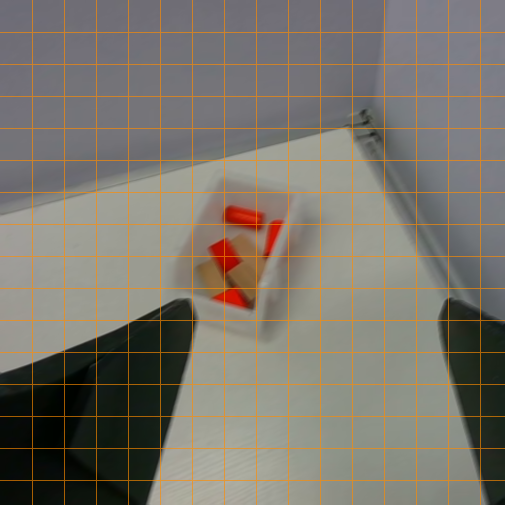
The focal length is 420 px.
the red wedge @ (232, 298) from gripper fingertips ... 13.9 inches
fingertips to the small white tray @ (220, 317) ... 14.4 inches
